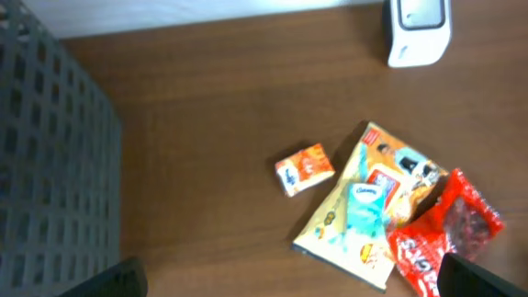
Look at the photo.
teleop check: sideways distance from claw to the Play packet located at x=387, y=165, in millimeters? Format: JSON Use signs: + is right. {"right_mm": 133}
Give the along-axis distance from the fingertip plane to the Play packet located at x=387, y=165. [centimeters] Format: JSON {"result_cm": 31.5}
